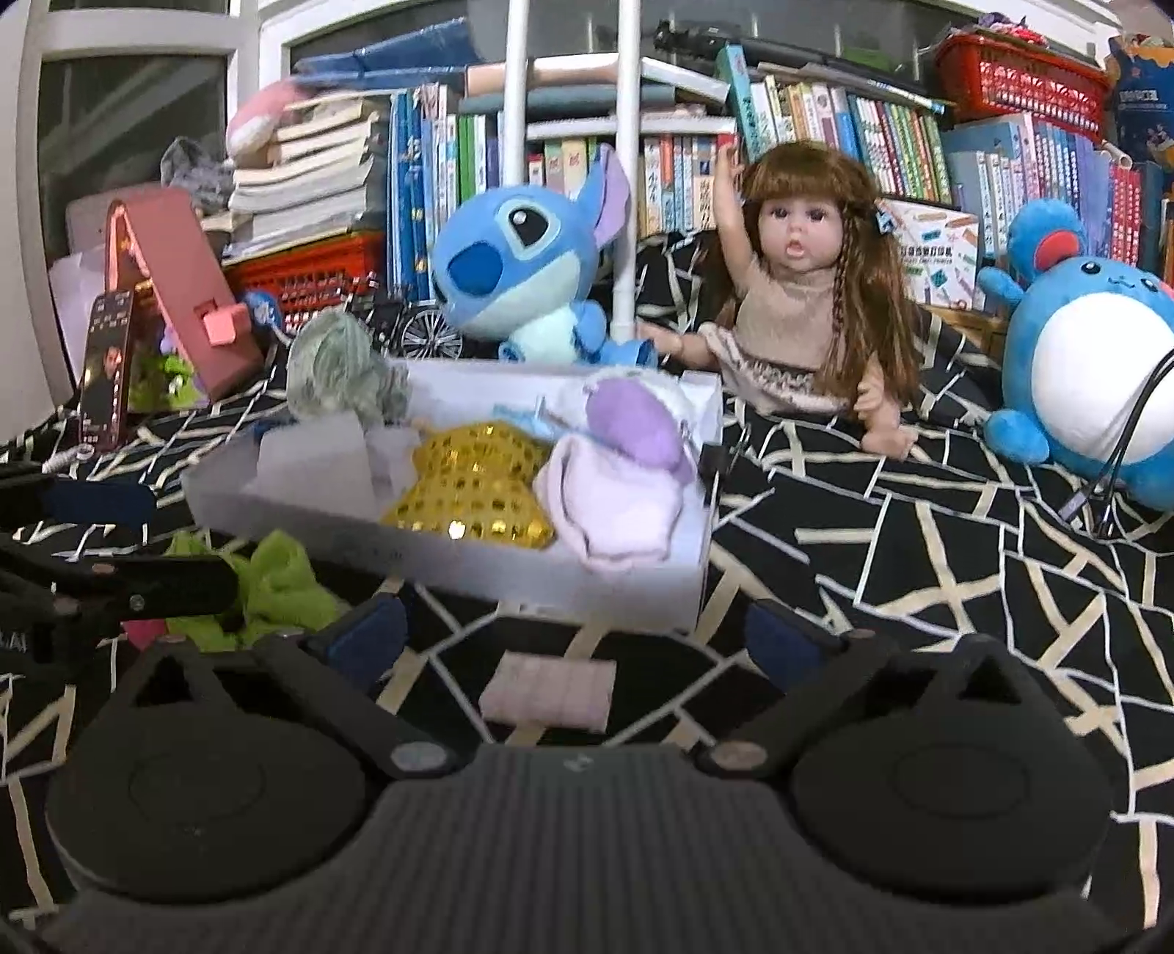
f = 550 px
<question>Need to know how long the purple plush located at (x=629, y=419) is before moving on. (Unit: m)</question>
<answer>0.059 meters</answer>
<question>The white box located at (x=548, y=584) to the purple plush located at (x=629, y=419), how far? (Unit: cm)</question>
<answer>9.6 centimeters</answer>
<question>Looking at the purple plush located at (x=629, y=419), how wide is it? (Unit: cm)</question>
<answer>3.3 centimeters</answer>
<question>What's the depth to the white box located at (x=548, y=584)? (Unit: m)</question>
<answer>0.218 meters</answer>
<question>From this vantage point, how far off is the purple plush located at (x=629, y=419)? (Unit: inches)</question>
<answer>10.6 inches</answer>
